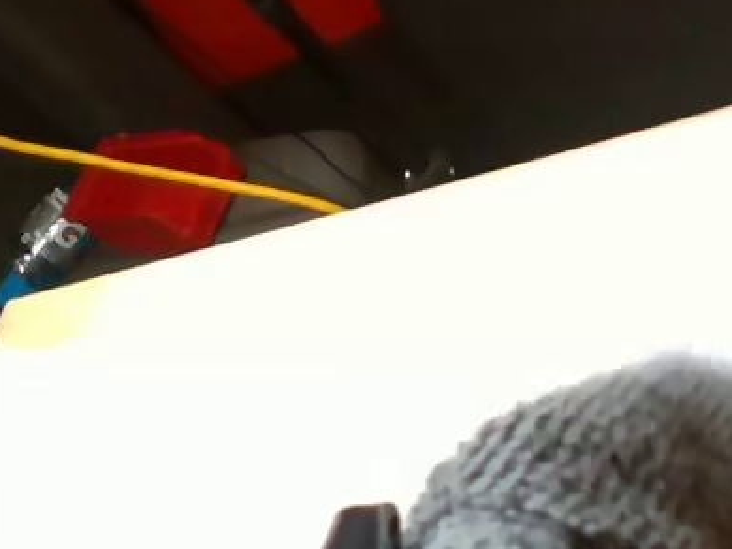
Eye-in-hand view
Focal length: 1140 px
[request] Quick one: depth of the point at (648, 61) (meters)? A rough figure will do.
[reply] ~1.05 m
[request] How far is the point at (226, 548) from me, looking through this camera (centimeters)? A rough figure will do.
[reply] ~55 cm
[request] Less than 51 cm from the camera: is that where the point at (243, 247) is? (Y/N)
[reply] N
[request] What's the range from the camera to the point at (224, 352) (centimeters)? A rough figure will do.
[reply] ~64 cm
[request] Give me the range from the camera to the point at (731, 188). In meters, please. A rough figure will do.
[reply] ~0.47 m
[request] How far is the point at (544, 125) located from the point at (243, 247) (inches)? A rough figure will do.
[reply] ~23 in
